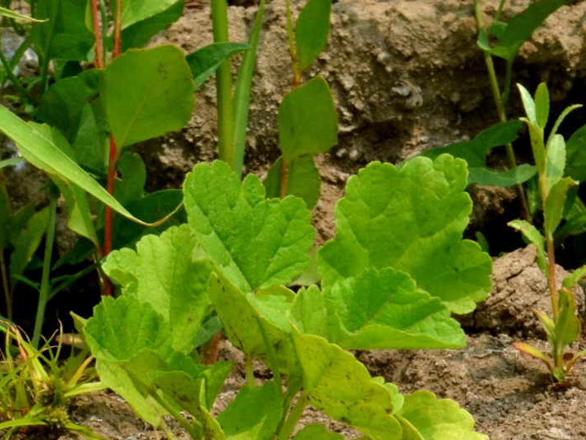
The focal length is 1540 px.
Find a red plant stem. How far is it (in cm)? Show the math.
Position in the image: (109, 214)
Opposite edges: (105, 294), (111, 134)
Span in the image = sqrt((111 - 105)^2 + (294 - 134)^2) = 160 px
Actual span ≈ 6.9 cm
Distance from the camera = focal length * actual span / span in the image = 1540 * 6.9 / 160 = 66.4 cm
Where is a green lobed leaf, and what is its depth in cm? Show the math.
Position in the image: (411, 230)
Opposite edges: (341, 200), (490, 266)
Span in the image = sqrt((490 - 341)^2 + (266 - 200)^2) = 163 px
Actual span ≈ 6.0 cm
Distance from the camera = focal length * actual span / span in the image = 1540 * 6.0 / 163 = 56.7 cm
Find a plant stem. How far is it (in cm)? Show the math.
Position in the image: (46, 266)
Opposite edges: (36, 344), (52, 186)
Span in the image = sqrt((52 - 36)^2 + (344 - 186)^2) = 159 px
Actual span ≈ 6.9 cm
Distance from the camera = focal length * actual span / span in the image = 1540 * 6.9 / 159 = 66.8 cm
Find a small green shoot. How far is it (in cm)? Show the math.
Position in the image: (545, 239)
Opposite edges: (542, 84), (563, 380)
Span in the image = sqrt((563 - 542)^2 + (380 - 84)^2) = 297 px
Actual span ≈ 12.6 cm
Distance from the camera = focal length * actual span / span in the image = 1540 * 12.6 / 297 = 65.3 cm
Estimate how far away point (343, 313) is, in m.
0.53
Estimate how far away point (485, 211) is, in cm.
78.9
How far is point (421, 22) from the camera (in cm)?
77.4
